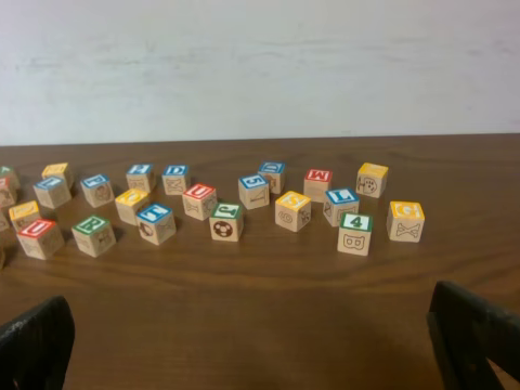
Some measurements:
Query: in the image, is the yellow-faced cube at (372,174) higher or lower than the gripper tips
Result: Higher
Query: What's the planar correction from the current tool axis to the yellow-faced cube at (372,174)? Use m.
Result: 0.157 m to the right / 0.087 m down
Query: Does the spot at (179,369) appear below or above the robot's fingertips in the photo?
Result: Below
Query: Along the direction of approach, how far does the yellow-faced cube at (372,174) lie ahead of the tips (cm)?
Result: About 33.1 cm
